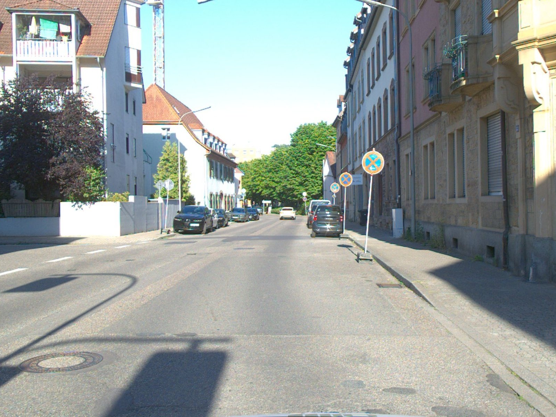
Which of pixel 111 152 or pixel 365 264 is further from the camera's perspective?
pixel 111 152

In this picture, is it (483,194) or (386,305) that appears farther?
(483,194)

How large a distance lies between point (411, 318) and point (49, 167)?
77.3 feet

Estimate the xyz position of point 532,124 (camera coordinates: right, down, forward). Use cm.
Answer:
(475, -148, 1025)

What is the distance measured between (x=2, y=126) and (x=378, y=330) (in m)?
24.5

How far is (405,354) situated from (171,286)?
667cm

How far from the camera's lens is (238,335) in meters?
7.43

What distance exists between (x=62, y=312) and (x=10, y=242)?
1892cm

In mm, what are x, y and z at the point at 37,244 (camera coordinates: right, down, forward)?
(-10755, 1539, 25589)

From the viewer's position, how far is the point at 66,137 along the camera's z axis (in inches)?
1087

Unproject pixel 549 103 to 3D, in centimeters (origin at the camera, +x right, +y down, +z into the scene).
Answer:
(486, -180, 983)

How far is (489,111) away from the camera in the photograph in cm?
1276

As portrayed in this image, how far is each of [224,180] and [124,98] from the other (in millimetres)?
30685

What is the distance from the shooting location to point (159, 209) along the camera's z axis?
37.2m

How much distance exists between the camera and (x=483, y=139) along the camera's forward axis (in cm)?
1351

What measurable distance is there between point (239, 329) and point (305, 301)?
2.22 m

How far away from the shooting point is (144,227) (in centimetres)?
3351

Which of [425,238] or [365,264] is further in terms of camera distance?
[425,238]

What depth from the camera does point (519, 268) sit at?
36.7 ft

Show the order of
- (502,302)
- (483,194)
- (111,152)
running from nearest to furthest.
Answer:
(502,302) → (483,194) → (111,152)

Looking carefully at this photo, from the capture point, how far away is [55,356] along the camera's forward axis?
6.77 metres

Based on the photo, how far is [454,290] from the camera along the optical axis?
32.7 feet

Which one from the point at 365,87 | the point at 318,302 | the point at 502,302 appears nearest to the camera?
the point at 502,302
